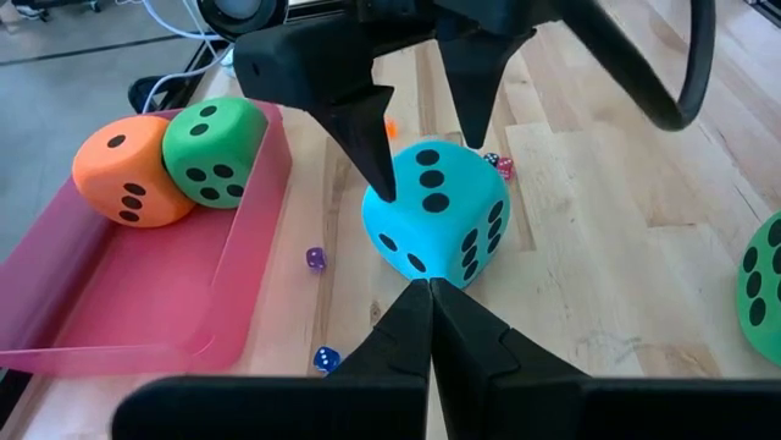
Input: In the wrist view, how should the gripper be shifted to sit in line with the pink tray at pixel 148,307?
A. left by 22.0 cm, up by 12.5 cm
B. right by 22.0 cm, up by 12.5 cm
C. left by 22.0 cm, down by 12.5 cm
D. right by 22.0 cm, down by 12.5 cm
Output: C
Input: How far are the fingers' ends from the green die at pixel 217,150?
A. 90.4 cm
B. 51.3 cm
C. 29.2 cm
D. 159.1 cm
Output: C
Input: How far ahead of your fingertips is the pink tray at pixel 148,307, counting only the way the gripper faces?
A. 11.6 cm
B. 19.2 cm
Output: B
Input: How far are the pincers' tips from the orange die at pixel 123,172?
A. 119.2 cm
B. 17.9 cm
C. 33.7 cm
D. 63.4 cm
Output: C
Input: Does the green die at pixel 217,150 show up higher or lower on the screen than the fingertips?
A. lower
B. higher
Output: B
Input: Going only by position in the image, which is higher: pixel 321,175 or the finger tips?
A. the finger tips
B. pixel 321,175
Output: B
